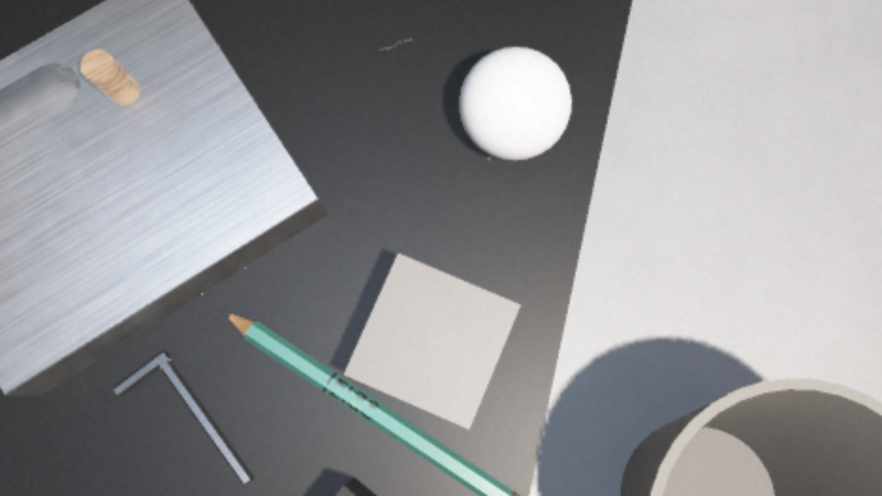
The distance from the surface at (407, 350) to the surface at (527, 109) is 9.6cm.
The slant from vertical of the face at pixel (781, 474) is 9°.
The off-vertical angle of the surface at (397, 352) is 90°.
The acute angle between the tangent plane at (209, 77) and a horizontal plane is 0°.
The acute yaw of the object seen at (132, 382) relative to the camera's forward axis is 35°.
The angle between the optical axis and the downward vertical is 11°.
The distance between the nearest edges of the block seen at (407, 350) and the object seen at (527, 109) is 5.0cm.
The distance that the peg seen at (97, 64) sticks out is 2.3cm.
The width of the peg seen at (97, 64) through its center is 1.2cm.
